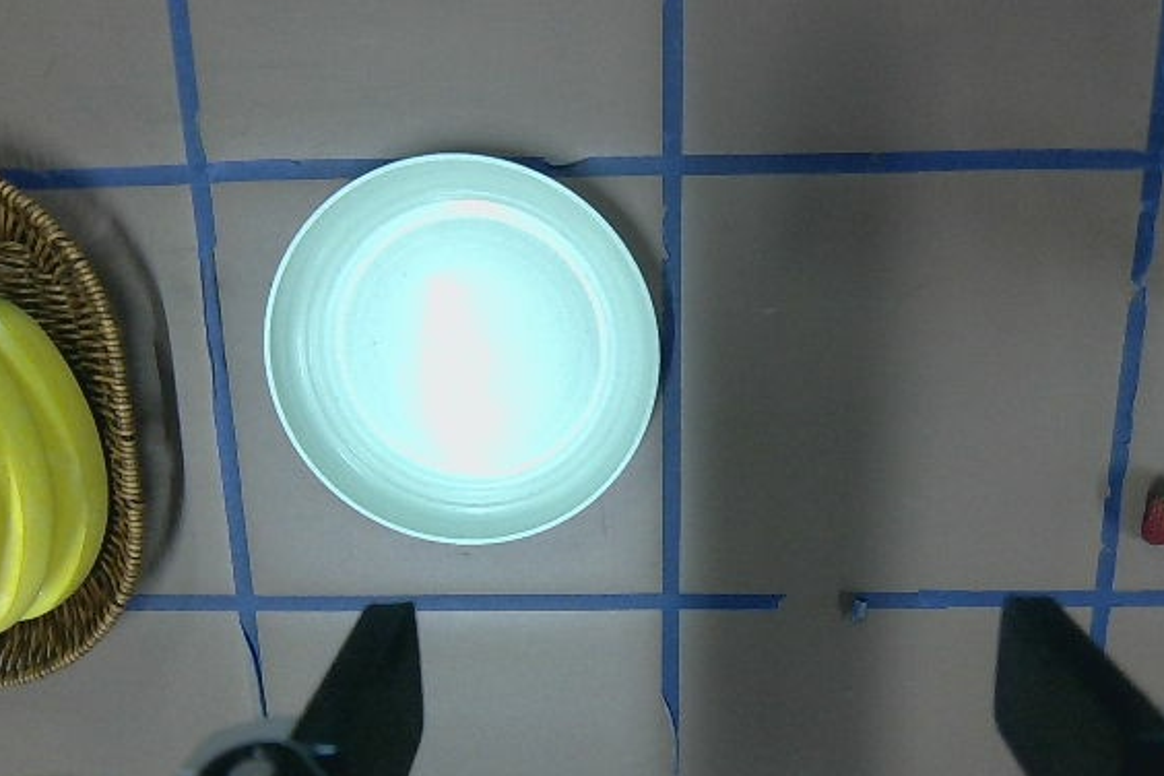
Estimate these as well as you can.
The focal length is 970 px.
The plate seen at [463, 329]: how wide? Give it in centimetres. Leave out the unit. 19.5
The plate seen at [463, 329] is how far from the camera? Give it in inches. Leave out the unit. 19.3
